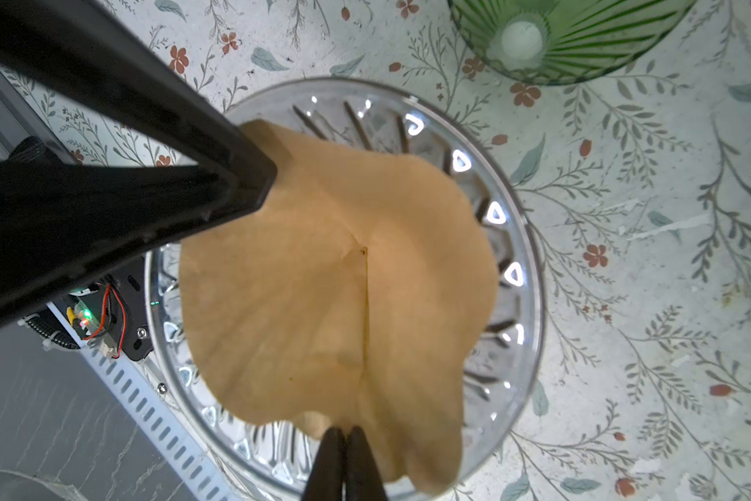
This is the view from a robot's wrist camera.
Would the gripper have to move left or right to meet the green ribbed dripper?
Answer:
Right
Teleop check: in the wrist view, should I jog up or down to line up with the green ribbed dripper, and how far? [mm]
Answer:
Up: 113 mm
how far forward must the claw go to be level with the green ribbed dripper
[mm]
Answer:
Around 161 mm
